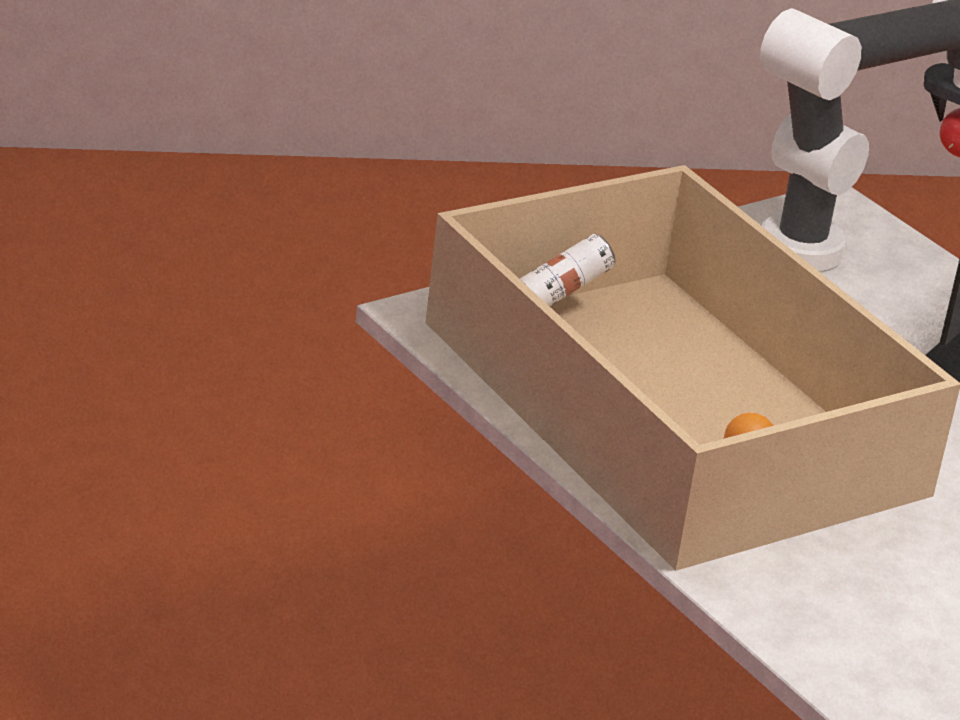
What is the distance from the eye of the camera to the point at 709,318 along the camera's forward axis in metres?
3.57

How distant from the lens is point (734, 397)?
3.41 m

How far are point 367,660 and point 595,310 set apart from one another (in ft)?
3.37

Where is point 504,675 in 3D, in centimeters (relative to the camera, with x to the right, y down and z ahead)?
(4.1, 53.1, 434.2)

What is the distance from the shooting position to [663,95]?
5877 millimetres

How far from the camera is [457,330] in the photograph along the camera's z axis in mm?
3415

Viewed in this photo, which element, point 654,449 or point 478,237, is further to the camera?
point 478,237

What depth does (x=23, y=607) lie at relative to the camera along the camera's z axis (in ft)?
14.30

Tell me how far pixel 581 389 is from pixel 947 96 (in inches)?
41.27

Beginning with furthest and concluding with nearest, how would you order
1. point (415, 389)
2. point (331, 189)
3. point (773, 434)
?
point (331, 189) > point (415, 389) > point (773, 434)

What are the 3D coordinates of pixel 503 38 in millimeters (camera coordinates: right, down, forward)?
(52, -716, 5744)

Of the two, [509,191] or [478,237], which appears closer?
[478,237]

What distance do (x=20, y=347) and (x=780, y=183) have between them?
6.195 ft

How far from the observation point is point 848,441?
3.12 m

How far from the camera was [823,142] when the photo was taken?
3620 millimetres

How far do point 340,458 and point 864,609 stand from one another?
193.0 cm

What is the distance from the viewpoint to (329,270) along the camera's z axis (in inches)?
213.26
